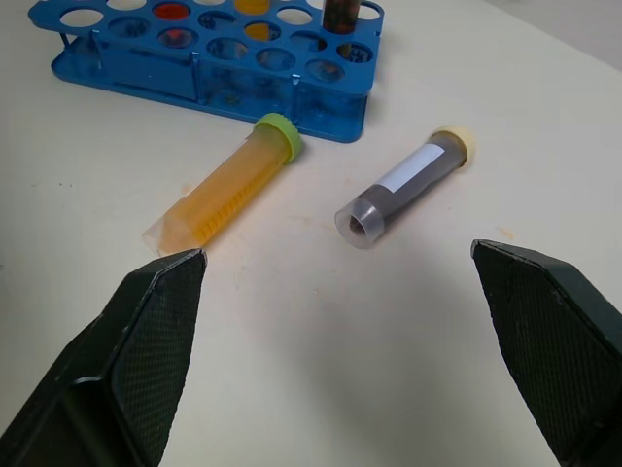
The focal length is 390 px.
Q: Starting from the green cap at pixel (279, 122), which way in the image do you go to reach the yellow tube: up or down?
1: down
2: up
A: 1: down
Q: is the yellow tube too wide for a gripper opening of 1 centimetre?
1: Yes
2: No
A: 1: Yes
